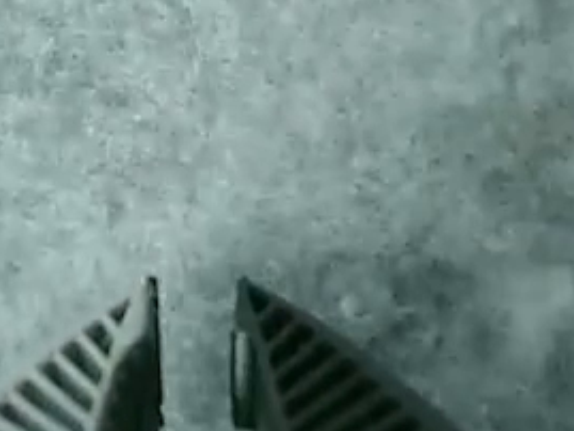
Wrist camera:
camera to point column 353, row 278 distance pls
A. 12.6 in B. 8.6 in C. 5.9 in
C
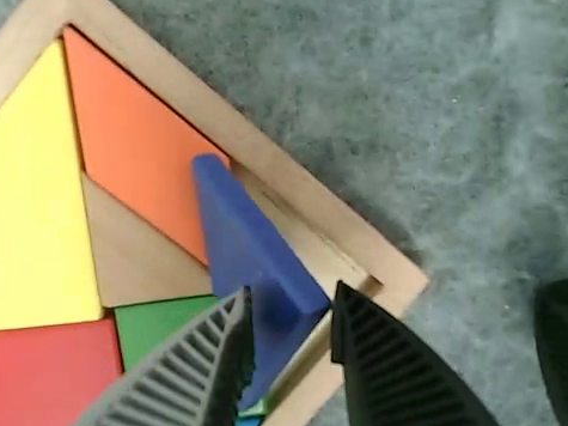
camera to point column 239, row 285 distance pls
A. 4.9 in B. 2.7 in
A
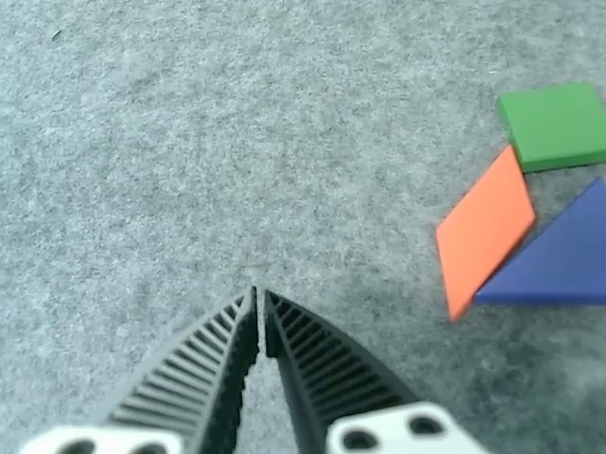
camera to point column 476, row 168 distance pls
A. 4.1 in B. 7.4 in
B
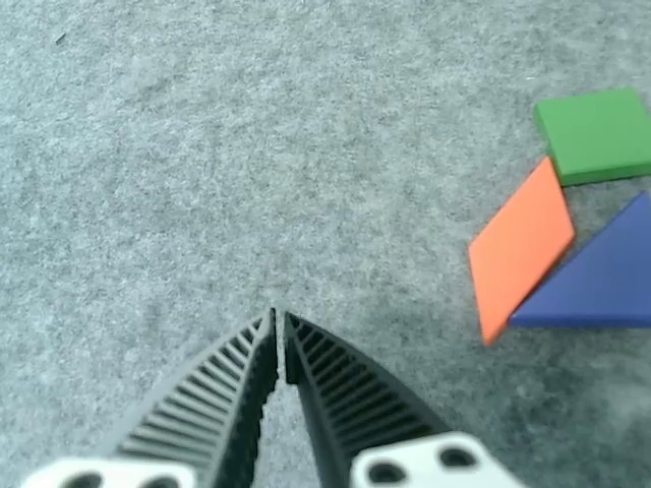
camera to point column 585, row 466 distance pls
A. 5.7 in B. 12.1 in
A
